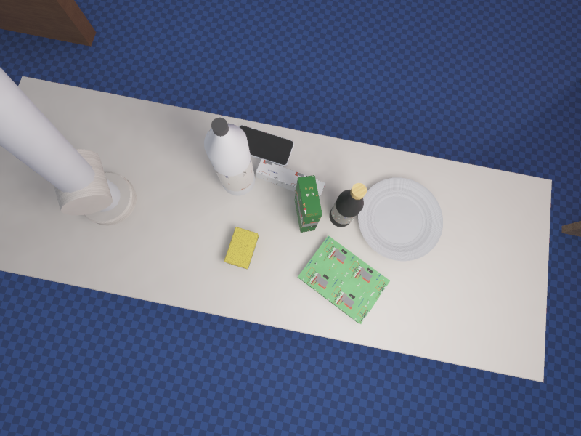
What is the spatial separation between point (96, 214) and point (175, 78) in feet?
3.75

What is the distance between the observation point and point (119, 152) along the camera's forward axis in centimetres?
97.6

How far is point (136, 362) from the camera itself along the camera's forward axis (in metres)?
1.52

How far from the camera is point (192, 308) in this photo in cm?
89.4

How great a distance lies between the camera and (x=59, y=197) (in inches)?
29.99

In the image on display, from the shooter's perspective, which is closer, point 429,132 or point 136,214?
point 136,214

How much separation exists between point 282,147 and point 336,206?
0.833 ft

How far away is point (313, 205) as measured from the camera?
2.536ft

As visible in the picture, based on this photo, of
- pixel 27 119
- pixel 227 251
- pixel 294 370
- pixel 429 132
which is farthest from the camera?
pixel 429 132

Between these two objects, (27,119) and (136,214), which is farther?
(136,214)

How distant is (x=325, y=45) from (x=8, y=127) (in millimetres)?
1666

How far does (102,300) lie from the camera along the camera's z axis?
1.57 metres

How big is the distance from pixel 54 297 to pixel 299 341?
3.505 feet

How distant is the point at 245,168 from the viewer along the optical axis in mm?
803

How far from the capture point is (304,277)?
89.3 cm

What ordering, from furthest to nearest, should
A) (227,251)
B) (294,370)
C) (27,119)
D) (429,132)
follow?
1. (429,132)
2. (294,370)
3. (227,251)
4. (27,119)

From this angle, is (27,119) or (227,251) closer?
(27,119)

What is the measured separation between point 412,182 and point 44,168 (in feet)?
2.66

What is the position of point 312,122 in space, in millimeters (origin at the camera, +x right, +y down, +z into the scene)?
(108, -465, 1781)

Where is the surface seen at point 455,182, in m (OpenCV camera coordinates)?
(0.444, -0.097, 0.984)

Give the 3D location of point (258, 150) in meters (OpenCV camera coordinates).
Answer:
(-0.087, -0.180, 0.980)

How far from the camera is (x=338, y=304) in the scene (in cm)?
88.2

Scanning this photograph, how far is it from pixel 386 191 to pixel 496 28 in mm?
1577
